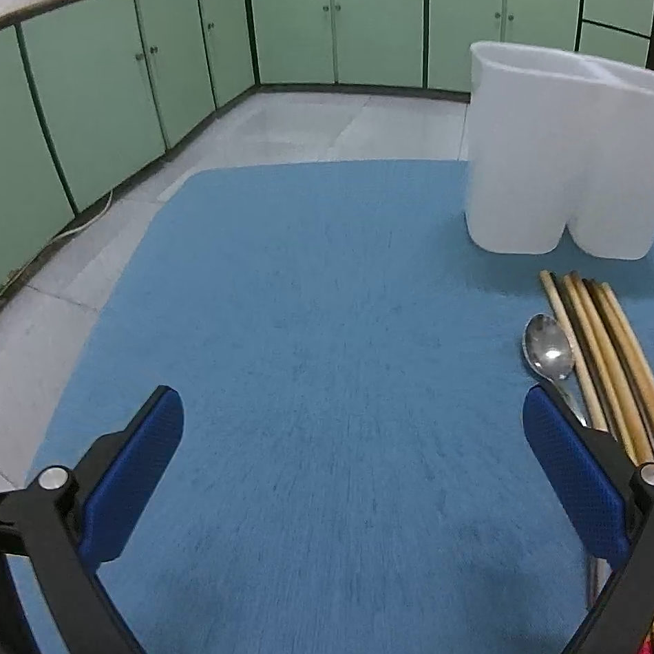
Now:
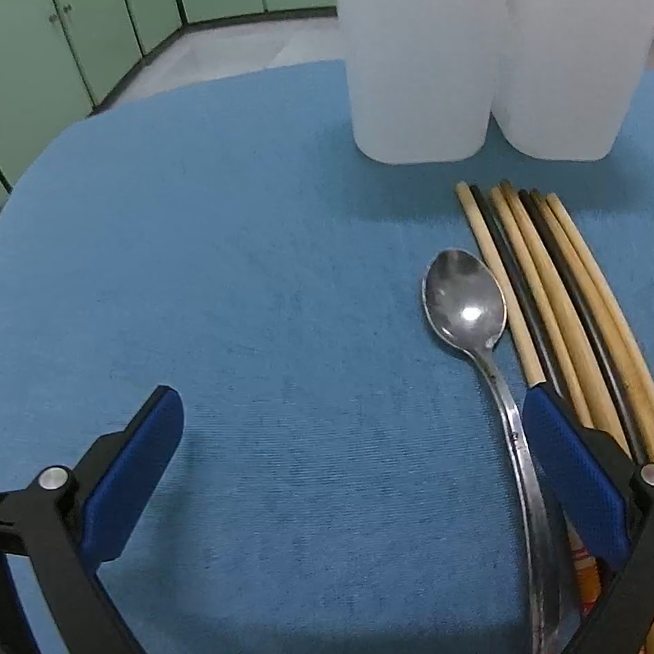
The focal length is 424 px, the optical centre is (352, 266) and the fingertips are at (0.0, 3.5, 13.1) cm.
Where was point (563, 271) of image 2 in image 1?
[611, 335]
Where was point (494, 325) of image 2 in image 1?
[567, 364]
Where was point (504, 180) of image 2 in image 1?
[573, 270]
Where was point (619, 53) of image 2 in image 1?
out of view
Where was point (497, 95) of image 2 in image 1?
[572, 210]
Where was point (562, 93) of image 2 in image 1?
[617, 210]
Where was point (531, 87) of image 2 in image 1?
[595, 205]
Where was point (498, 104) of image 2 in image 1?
[572, 216]
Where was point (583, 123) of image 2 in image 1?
[628, 233]
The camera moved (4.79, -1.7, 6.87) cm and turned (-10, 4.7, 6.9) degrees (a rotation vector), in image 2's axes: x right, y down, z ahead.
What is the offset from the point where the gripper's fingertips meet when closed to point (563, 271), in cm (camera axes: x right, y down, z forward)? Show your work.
Match in image 1: (611, 335)
Lens distortion: too large to triangulate
Estimated depth ≈ 15.2 cm
Right of the camera ≈ 8.3 cm
Down from the camera ≈ 0.2 cm
Offset = (right, down, depth) − fingertips = (8.3, 0.2, 15.2) − (0.0, 3.5, 13.1) = (8.3, -3.3, 2.1) cm
Between the fingers? no
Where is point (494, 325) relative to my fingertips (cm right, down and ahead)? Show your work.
Match in image 1: (567, 364)
Lens distortion: too large to triangulate
Estimated depth ≈ 13.7 cm
Right of the camera ≈ 4.8 cm
Down from the camera ≈ 2.0 cm
Offset = (right, down, depth) − fingertips = (4.8, 2.0, 13.7) − (0.0, 3.5, 13.1) = (4.8, -1.5, 0.6) cm
Between the fingers? maybe
